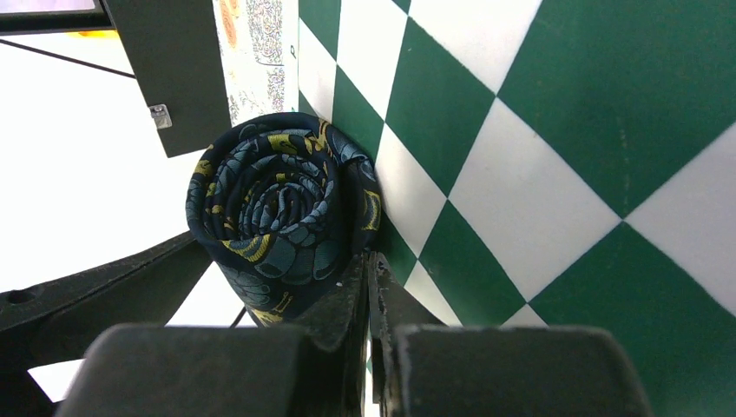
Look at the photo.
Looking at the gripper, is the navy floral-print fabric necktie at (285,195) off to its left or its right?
Left.
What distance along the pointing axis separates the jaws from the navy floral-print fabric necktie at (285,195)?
34 mm.
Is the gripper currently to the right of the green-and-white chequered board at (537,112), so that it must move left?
No.
